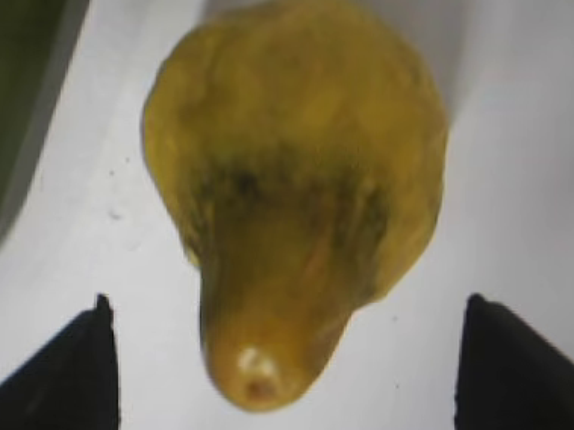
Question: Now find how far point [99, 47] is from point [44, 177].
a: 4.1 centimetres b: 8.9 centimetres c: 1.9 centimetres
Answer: a

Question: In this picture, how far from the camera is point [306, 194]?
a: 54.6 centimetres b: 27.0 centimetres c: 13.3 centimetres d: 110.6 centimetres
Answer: c

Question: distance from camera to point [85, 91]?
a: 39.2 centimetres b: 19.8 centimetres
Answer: b

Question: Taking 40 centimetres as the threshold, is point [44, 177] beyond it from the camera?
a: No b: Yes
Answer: a

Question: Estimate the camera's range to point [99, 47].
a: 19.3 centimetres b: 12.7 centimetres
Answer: a

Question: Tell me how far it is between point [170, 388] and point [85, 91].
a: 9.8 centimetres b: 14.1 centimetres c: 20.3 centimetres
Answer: a

